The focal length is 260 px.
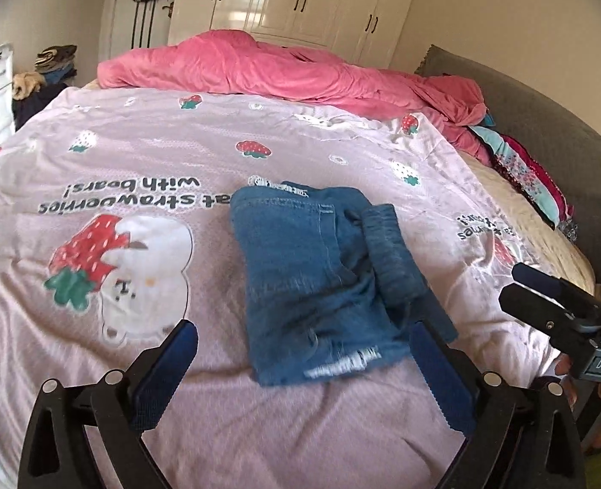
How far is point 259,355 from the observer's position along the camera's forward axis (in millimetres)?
142

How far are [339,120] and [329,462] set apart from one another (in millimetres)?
663

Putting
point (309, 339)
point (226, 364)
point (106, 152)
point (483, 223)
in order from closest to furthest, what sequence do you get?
point (309, 339) < point (226, 364) < point (106, 152) < point (483, 223)

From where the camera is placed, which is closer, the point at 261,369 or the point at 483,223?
the point at 261,369

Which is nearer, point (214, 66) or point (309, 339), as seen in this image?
point (309, 339)

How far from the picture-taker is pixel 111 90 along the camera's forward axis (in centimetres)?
45.4

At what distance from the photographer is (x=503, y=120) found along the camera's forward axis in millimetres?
1148

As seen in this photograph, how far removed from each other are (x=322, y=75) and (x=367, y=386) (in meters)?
0.863

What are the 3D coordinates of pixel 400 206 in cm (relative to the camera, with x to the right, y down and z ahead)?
(15.7, -6.0, 39.1)

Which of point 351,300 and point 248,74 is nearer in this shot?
point 351,300

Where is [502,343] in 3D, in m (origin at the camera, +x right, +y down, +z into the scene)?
(0.234, 0.112, 0.221)

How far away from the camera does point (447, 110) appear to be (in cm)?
95.1

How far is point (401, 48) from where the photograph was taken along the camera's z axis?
2.164 m

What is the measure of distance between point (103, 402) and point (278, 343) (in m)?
0.101

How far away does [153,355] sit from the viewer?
7.5cm

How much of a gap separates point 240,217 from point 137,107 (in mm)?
467

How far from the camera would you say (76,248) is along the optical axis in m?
0.185

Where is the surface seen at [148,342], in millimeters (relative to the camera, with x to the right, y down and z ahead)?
(-107, 68, 153)

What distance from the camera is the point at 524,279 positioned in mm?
178

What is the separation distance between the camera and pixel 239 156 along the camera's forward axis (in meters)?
0.370

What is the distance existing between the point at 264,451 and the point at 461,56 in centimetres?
262.3

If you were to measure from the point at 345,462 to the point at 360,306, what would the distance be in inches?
4.45

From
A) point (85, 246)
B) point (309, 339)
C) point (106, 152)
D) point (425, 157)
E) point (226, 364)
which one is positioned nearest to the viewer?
point (309, 339)
